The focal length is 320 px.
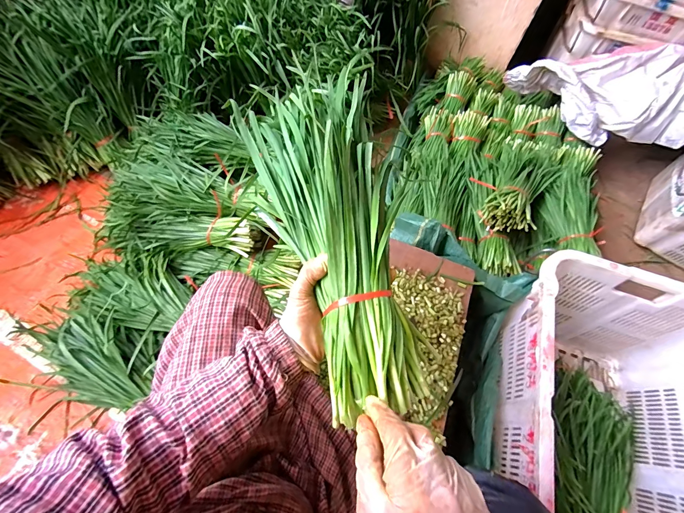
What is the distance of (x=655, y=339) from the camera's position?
31.37 inches

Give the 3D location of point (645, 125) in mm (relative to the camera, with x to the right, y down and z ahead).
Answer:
(1003, -433, 1055)

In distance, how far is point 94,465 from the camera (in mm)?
274

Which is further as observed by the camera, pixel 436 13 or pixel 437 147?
pixel 436 13

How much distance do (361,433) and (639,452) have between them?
0.940 meters

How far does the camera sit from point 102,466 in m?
0.273

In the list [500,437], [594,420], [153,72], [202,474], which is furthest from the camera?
[153,72]

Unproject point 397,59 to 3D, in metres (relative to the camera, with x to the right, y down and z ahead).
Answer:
(0.211, -0.746, 1.206)

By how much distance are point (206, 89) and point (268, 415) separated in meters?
1.006

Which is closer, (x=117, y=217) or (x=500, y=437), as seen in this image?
(x=500, y=437)

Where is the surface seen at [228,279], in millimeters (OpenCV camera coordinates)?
(-182, 37, 511)

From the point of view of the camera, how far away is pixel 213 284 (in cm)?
50.3

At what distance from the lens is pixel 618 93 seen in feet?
3.520

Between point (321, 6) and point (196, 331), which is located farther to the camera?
point (321, 6)

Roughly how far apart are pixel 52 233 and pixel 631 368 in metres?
1.716

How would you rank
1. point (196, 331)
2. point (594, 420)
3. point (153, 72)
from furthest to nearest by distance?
1. point (153, 72)
2. point (594, 420)
3. point (196, 331)

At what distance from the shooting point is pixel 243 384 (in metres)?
0.334

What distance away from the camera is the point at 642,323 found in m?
0.773

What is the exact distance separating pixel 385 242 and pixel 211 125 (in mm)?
886

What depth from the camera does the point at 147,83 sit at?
1000mm

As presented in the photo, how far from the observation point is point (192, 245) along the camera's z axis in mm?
909

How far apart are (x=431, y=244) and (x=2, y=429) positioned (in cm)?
111.0

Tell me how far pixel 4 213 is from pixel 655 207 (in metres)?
2.140
